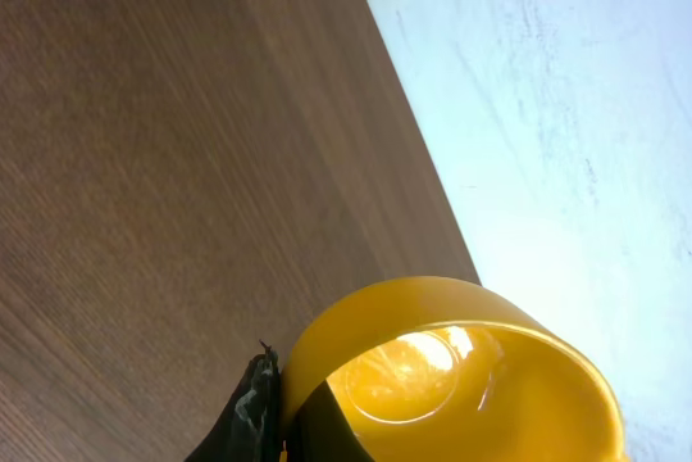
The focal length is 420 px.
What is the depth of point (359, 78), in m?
0.41
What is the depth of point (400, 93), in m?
0.44
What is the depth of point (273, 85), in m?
0.34
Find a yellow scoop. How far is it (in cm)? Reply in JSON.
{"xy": [461, 385], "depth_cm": 10.4}
